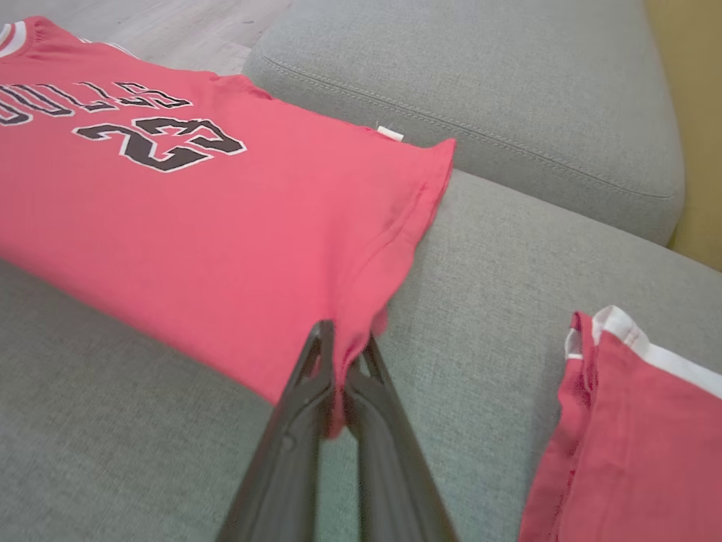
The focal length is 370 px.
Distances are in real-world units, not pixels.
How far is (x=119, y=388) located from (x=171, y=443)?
0.035m

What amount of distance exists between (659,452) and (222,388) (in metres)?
0.185

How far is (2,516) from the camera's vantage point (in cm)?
11.9

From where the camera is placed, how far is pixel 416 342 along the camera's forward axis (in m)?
0.193

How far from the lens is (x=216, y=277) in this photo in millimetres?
158

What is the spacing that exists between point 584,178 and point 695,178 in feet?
0.579

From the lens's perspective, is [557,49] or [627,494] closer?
[627,494]

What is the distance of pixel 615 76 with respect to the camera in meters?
0.490

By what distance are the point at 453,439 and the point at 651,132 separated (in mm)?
464

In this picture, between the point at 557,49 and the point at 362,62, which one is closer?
the point at 362,62

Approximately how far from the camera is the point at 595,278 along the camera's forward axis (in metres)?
0.260

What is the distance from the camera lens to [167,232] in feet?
0.559

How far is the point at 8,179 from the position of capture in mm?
175

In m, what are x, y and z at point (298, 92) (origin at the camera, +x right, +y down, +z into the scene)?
(-0.072, -0.202, 0.434)

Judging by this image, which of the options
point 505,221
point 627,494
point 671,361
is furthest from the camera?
point 505,221

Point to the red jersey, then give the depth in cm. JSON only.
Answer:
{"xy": [153, 210], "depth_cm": 17.8}

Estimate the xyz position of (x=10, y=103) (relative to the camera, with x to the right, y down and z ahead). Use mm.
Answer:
(-219, -106, 217)

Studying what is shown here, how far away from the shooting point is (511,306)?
22.3 centimetres
